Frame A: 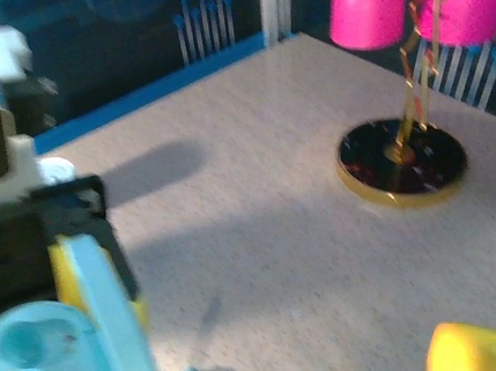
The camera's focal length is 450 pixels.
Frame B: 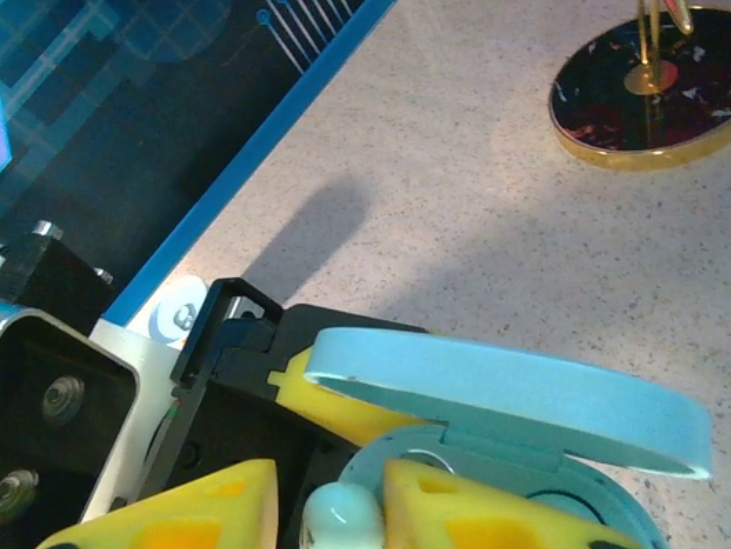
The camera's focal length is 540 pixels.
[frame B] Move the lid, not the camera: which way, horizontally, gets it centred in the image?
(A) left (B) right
A

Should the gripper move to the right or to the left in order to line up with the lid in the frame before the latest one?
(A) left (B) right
A

